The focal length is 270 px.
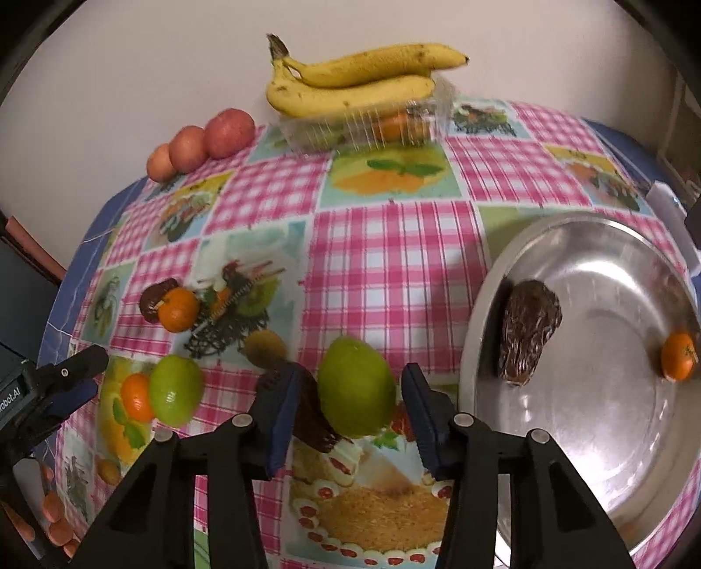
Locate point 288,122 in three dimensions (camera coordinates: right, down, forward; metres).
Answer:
(-0.056, -0.166, 0.207)

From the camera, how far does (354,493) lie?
0.384ft

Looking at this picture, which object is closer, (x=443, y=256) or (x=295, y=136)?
(x=443, y=256)

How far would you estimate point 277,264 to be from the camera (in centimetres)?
19.3

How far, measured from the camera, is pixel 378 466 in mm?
122

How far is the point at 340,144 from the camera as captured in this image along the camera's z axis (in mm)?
239

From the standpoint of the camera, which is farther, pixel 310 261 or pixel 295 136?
pixel 295 136

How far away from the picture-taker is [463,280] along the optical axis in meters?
0.16

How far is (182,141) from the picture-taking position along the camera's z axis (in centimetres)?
29.1

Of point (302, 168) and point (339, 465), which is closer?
point (339, 465)

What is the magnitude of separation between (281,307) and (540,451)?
0.542 feet

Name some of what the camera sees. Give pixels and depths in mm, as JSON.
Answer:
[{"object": "smooth green mango", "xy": [356, 388], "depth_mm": 107}]

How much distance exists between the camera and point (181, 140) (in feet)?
0.95

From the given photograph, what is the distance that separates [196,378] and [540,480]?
183 mm

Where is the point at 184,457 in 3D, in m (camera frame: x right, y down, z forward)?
(-0.047, 0.045, 0.057)

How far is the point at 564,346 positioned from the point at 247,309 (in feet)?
0.71

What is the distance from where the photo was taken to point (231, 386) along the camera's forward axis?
6.33 inches

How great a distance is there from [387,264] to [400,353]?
58 millimetres
